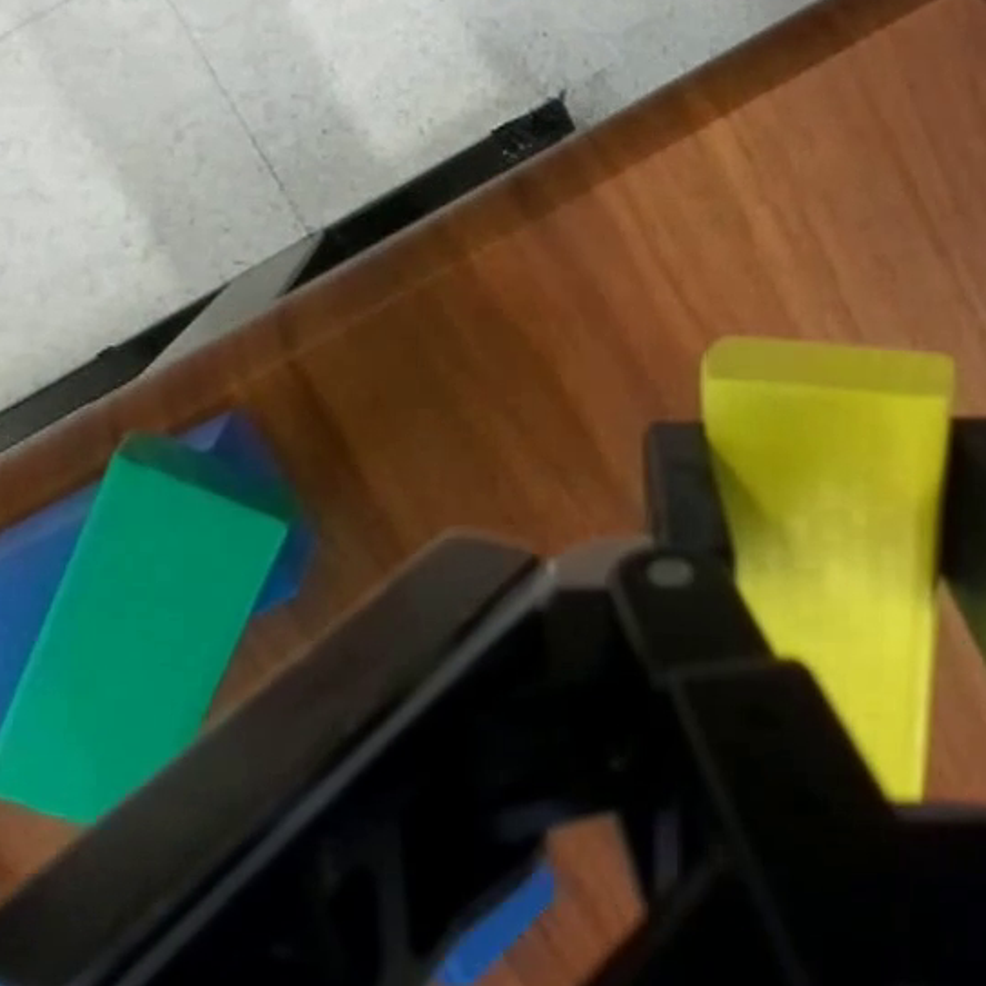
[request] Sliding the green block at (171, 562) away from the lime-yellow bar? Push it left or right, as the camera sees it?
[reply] Left
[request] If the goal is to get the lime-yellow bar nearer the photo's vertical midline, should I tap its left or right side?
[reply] Right
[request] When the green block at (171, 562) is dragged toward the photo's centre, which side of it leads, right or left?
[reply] Right
